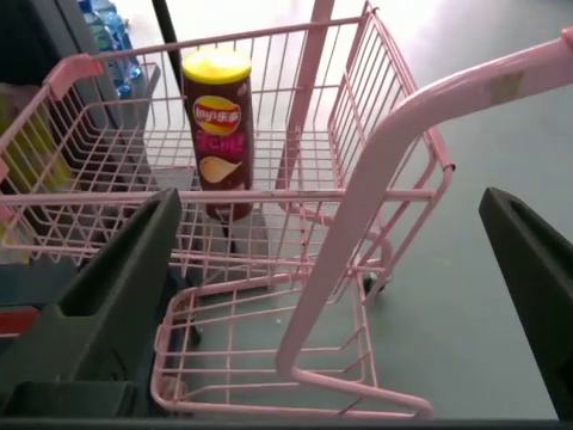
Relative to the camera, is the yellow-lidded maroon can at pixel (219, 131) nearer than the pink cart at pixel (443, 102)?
nope

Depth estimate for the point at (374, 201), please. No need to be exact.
It's roughly 0.29 m from the lens.

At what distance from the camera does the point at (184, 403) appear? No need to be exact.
The point at (184, 403) sits about 0.78 m away.

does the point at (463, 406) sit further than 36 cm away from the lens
yep

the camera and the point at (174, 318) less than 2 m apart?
yep

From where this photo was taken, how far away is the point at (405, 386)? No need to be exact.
Estimated at 0.91 m.

